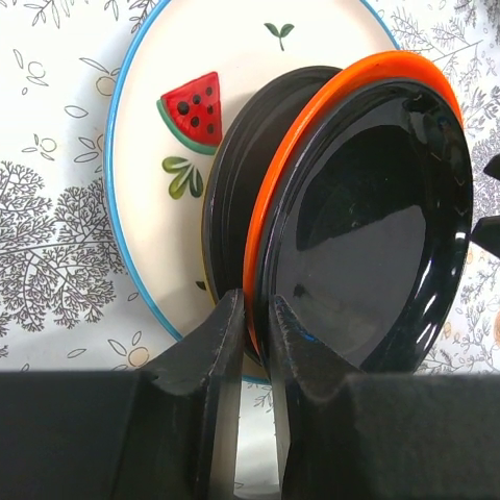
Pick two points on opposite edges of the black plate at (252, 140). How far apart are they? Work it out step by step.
Actual size ≈ 8.6 cm
Edges: (205, 272), (297, 70)
Size in the image = √((297 - 205)² + (272 - 70)²) = 222 px
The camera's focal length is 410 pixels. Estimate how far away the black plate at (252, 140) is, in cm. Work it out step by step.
Distance from the camera = focal length · actual size / size in the image = 410 · 8.6 / 222 = 15.9 cm
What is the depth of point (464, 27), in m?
0.33
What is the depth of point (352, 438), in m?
0.04
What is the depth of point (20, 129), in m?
0.15
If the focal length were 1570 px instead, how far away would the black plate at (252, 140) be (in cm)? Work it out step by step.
Distance from the camera = focal length · actual size / size in the image = 1570 · 8.6 / 222 = 60.8 cm
